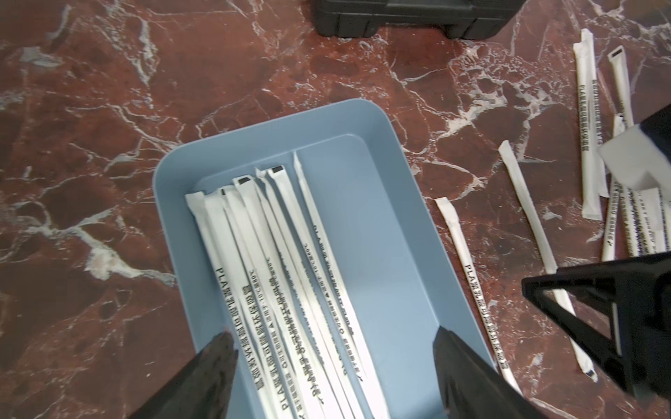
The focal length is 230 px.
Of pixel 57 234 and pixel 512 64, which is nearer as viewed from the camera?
pixel 57 234

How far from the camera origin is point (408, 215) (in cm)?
20.9

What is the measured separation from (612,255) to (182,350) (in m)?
0.43

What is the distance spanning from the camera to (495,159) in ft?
0.86

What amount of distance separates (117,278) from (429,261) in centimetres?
24.9

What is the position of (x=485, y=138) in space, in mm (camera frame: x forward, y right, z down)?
(266, 171, -74)

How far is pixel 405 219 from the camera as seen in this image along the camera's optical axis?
0.21 metres

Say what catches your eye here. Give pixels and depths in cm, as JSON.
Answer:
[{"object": "storage box", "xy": [381, 235], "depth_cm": 21.8}]

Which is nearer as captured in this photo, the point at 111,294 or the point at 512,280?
the point at 111,294

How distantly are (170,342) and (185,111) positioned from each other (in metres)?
0.18

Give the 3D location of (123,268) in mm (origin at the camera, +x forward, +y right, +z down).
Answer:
(182, -164, 44)

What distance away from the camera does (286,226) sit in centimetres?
19.9

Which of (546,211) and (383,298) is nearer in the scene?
(383,298)

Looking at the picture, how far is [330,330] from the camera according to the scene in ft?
0.63

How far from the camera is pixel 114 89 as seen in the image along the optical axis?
8.24 inches

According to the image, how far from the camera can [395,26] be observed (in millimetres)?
278

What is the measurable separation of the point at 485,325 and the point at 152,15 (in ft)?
1.39

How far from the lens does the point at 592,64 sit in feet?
1.03
